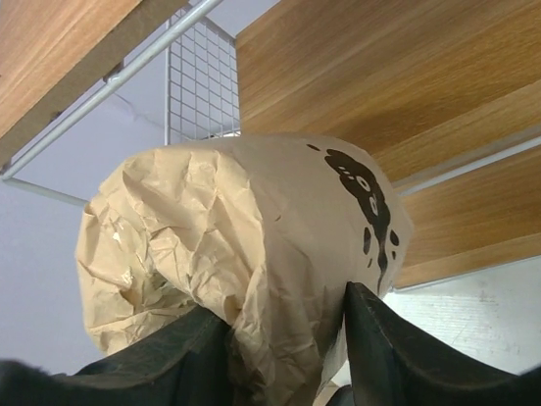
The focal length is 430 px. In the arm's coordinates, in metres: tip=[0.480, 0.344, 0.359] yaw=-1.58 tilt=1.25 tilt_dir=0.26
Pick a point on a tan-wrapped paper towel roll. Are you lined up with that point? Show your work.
Tan-wrapped paper towel roll: pixel (236, 225)
Where the gripper would land if lowered straight down: (293, 286)
Offset right in the image ≈ 0.017 m (measured in the arm's xy plane; from this camera angle, the point appears left of the landing spot)
Offset up in the image ≈ 0.008 m
Image right, in the arm's axes = (cos(yaw), sin(yaw)) = (cos(-1.58), sin(-1.58)) = (-0.009, -1.000)
Image up, in the arm's axes = (-sin(yaw), cos(yaw)) = (1.000, -0.009)
Move = offset right × image right + offset up × image up = 0.017 × (-0.009, -1.000) + 0.008 × (1.000, -0.009) = (0.008, -0.017) m
Goal = tip + move = (0.480, 0.344) + (0.008, -0.017) = (0.488, 0.327) m
Length of the move = √(0.008² + (-0.017)²) = 0.019 m
Lined up (within 0.02 m)? 0.019 < 0.02, so yes
